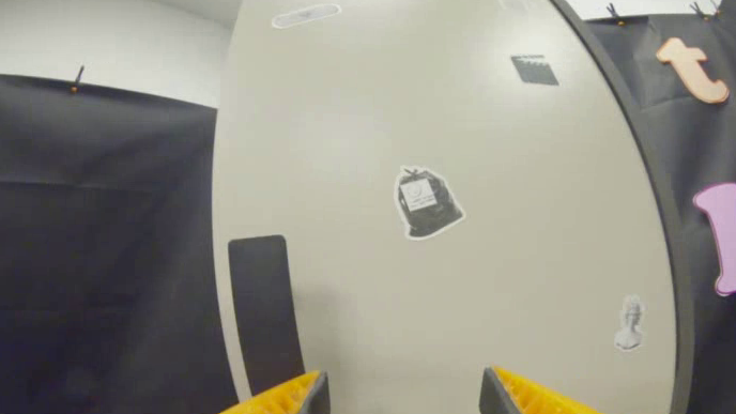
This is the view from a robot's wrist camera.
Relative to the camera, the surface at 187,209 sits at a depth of 0.736 m.
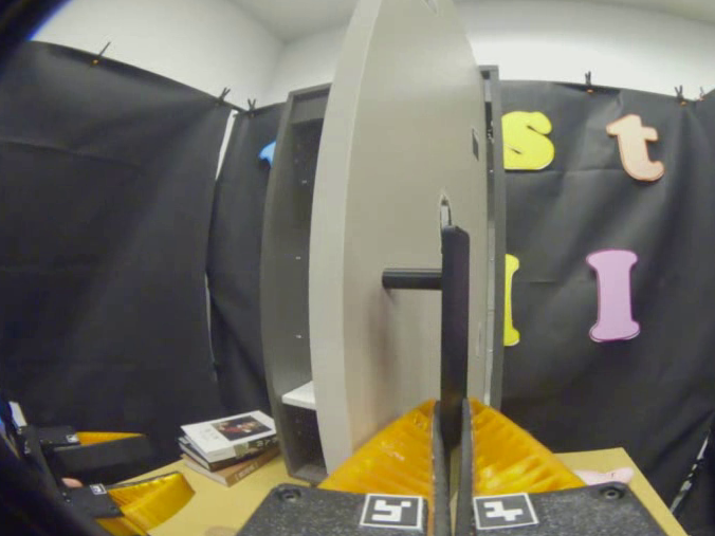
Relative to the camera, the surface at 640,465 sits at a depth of 0.557 m.
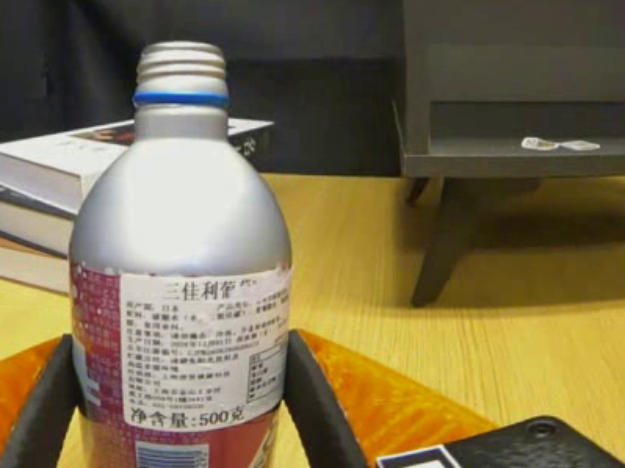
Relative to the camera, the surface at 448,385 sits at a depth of 0.299 m.
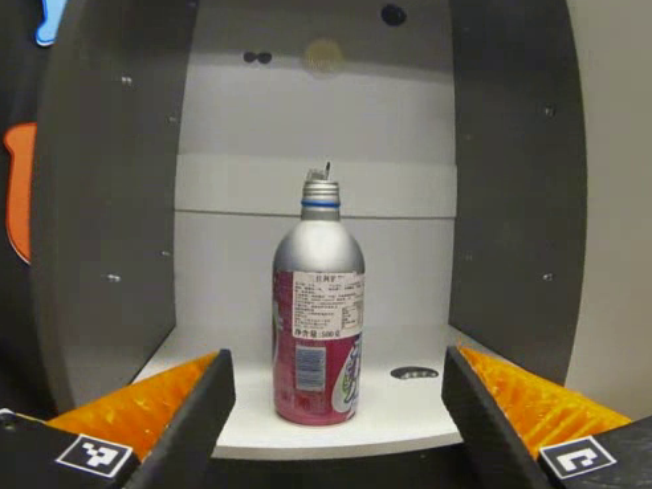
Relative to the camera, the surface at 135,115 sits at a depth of 0.301 m.
